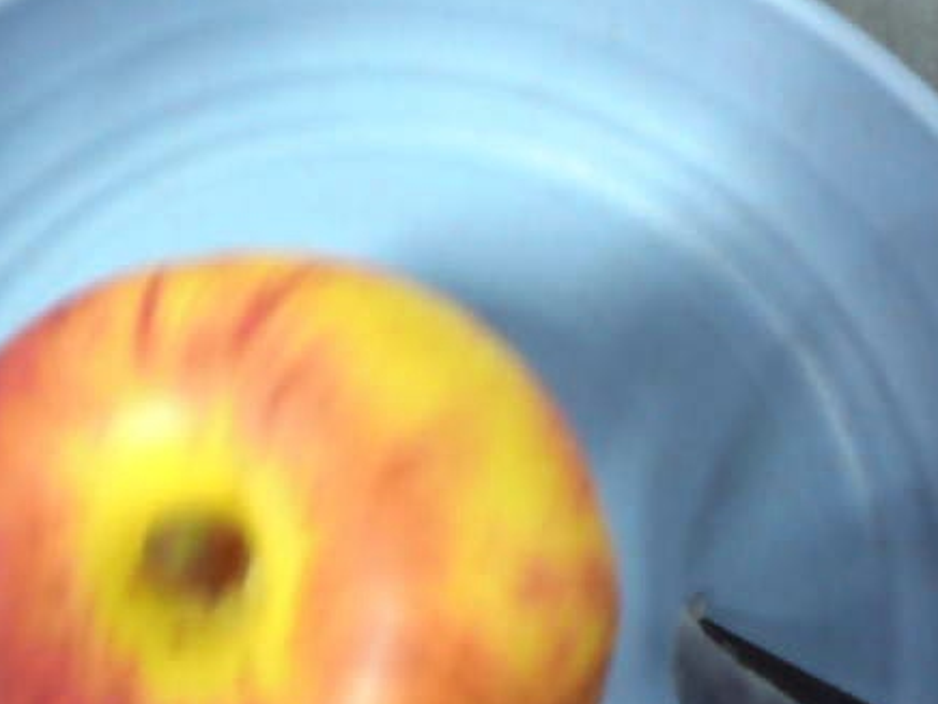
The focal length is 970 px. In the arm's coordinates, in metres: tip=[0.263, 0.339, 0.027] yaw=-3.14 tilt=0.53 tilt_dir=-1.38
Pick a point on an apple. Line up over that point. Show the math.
Apple: at (246, 584)
Going straight down, the gripper lands at: (351, 638)
Gap right in the picture ≈ -0.002 m
Gap up in the picture ≈ 0.006 m
Picture right, in the arm's axes = (cos(yaw), sin(yaw)) = (cos(-3.14), sin(-3.14)) = (-1.000, -0.002)
Picture up, in the arm's axes = (-sin(yaw), cos(yaw)) = (0.002, -1.000)
Move = gap right * picture right + gap up * picture up = -0.002 * (-1.000, -0.002) + 0.006 * (0.002, -1.000) = (0.002, -0.006) m
Goal = tip + move = (0.263, 0.339) + (0.002, -0.006) = (0.265, 0.333) m
Distance to move = sqrt(0.002^2 + (-0.006)^2) = 0.006 m
Lined up before moving (within 0.02 m)? 0.006 < 0.02, so yes
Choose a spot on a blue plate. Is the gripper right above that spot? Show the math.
Blue plate: at (749, 248)
Going straight down, the gripper lands at: (351, 638)
Gap right in the picture ≈ 0.056 m
Gap up in the picture ≈ 0.056 m
Picture right, in the arm's axes = (cos(yaw), sin(yaw)) = (cos(-3.14), sin(-3.14)) = (-1.000, -0.002)
Picture up, in the arm's axes = (-sin(yaw), cos(yaw)) = (0.002, -1.000)
Move = gap right * picture right + gap up * picture up = 0.056 * (-1.000, -0.002) + 0.056 * (0.002, -1.000) = (-0.056, -0.056) m
Goal = tip + move = (0.263, 0.339) + (-0.056, -0.056) = (0.207, 0.283) m
Distance to move = sqrt((-0.056)^2 + (-0.056)^2) = 0.079 m
Lined up (within 0.02 m)? 0.079 >= 0.02, so no
